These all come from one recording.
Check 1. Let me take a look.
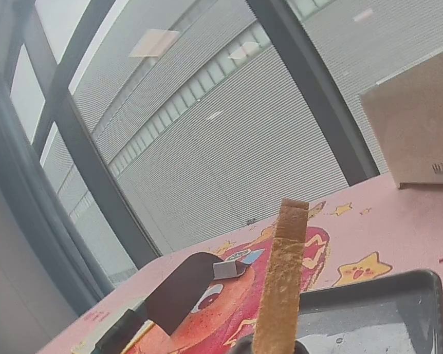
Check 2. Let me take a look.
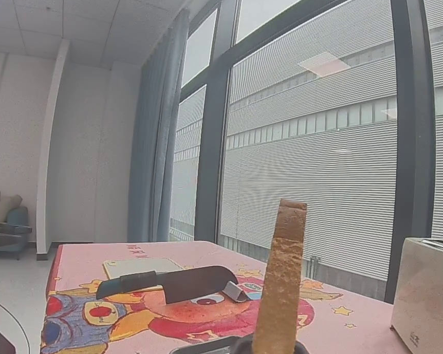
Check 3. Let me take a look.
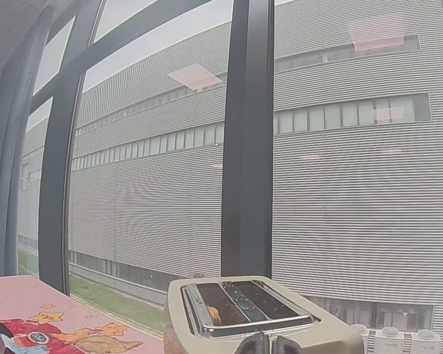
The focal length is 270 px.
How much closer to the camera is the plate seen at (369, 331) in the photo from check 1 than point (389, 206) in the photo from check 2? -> 66.1 cm
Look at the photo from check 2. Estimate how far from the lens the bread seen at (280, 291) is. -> 7.9 cm
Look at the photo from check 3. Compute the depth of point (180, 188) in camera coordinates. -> 100.2 cm
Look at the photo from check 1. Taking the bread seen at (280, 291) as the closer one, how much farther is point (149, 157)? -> 136.1 cm
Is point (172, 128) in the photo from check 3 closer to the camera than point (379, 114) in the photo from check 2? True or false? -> false
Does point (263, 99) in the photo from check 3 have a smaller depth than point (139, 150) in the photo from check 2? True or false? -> true
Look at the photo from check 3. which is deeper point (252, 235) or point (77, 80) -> point (77, 80)
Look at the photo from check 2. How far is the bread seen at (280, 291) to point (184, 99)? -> 276.1 cm
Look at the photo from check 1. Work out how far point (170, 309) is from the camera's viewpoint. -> 34.9 cm
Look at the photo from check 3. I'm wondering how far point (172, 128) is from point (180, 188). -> 25.1 cm
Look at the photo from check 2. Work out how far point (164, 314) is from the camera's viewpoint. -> 42.4 cm
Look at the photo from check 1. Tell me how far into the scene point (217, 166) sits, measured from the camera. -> 118.9 cm
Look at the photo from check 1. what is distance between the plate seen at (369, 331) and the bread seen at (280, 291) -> 13.9 cm
